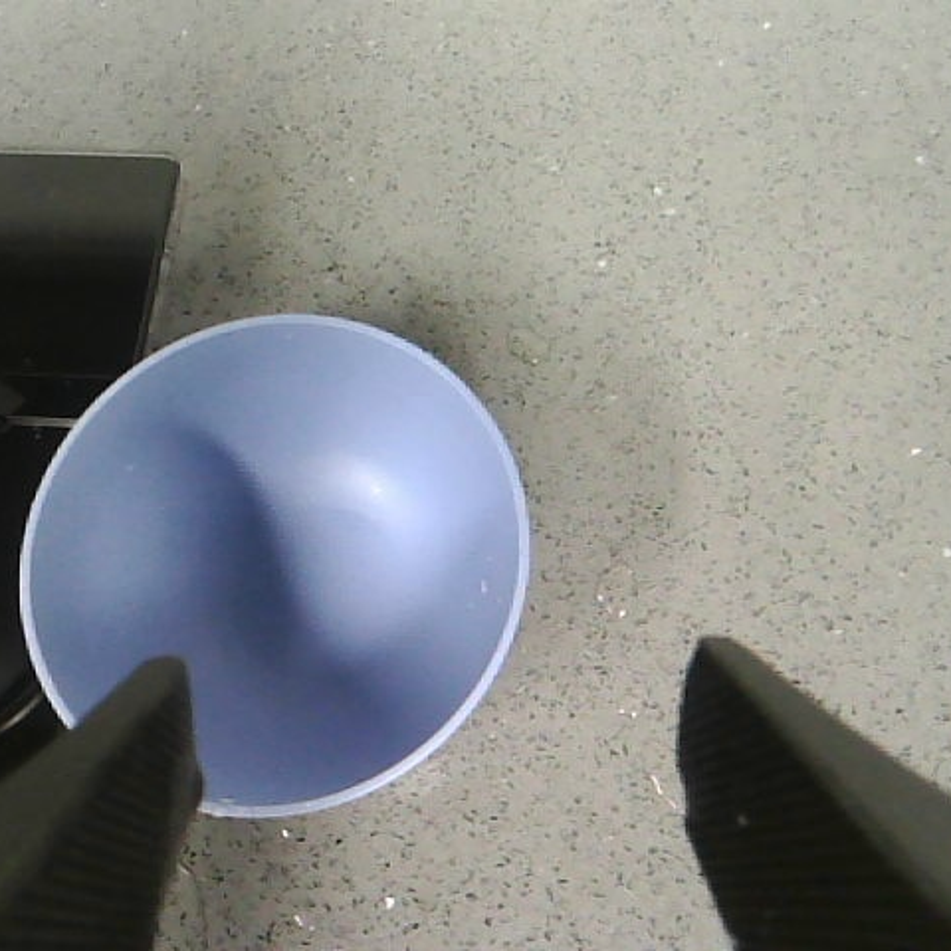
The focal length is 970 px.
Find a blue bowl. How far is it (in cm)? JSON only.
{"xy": [286, 506], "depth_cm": 34.9}
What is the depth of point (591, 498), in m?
0.351
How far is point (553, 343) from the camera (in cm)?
37.4
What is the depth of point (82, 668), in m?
0.281
